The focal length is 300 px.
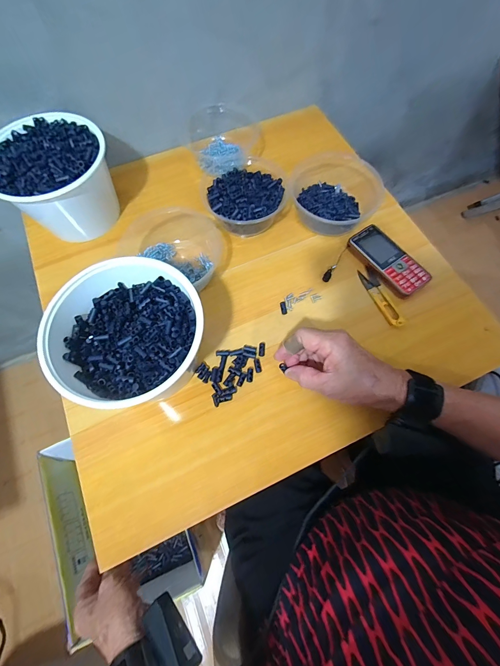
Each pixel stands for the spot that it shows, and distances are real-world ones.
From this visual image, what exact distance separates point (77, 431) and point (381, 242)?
1.680 feet

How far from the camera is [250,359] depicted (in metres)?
0.422

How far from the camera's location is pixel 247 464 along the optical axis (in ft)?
1.210

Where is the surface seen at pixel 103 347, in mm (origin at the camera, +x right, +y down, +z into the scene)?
(-176, 17, 366)

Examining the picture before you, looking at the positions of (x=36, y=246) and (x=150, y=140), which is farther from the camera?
(x=150, y=140)

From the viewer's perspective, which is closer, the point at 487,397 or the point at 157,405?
the point at 487,397

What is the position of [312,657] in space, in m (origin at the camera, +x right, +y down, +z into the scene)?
(0.051, 0.267, 0.251)

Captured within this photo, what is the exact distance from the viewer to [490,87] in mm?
831

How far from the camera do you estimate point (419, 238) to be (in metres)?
0.479

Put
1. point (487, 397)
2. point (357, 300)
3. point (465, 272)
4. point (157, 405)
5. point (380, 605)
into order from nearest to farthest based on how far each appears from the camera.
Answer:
point (380, 605), point (487, 397), point (157, 405), point (357, 300), point (465, 272)

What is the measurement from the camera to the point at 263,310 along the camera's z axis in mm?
453

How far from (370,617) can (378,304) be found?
353 mm

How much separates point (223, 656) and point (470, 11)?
1.228 m

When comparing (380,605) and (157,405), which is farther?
(157,405)

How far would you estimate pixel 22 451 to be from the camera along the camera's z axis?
0.862 m

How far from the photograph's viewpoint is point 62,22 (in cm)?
39.6

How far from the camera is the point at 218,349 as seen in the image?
0.427m

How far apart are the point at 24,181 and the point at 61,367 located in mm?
277

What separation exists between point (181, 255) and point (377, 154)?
75.6 centimetres

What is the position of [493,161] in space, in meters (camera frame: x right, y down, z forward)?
(0.907, -0.640, 1.117)

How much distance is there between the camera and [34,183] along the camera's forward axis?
0.408 meters

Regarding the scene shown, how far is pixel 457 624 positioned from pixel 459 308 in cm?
37.0

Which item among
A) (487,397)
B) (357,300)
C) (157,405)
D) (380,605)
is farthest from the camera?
(357,300)
